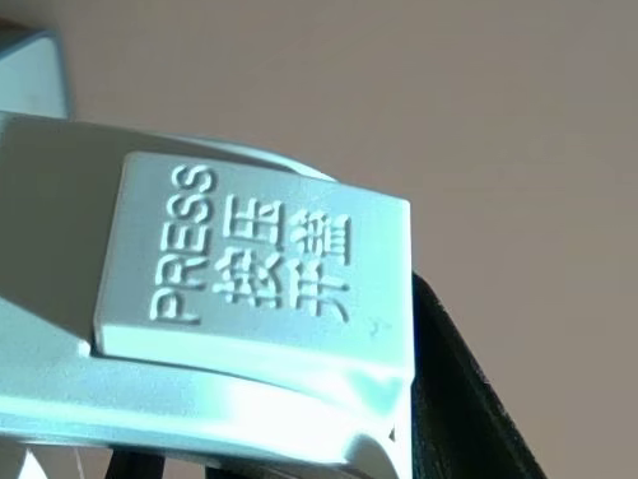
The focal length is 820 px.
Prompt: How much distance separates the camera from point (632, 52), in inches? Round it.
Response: The camera is 14 inches from point (632, 52).

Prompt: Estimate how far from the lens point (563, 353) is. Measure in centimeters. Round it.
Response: I'd say 44 centimeters.

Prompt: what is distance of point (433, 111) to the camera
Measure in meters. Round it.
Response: Roughly 0.40 meters from the viewpoint.

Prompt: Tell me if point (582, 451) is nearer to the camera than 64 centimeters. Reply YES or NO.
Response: YES.

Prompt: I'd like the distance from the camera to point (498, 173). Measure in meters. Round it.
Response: It's 0.40 meters away.

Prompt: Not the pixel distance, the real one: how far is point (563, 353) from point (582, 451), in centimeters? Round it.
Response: About 7 centimeters.

